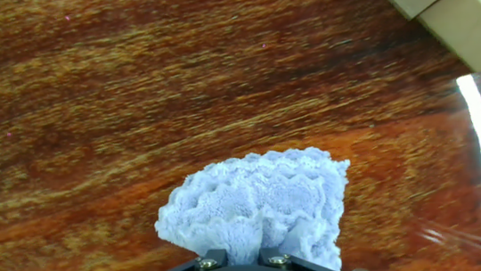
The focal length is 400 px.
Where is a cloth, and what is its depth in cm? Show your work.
Pixel: (258, 201)
Edge pixels: (169, 199), (343, 210)
Apparent span = √((343 - 169)² + (210 - 199)²) = 174 px
True span ≈ 8.7 cm
Depth = focal length × true span / apparent span = 400 × 8.7 / 174 = 20.0 cm
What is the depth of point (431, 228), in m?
0.292
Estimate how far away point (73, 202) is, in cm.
28.3
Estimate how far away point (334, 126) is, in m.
0.288
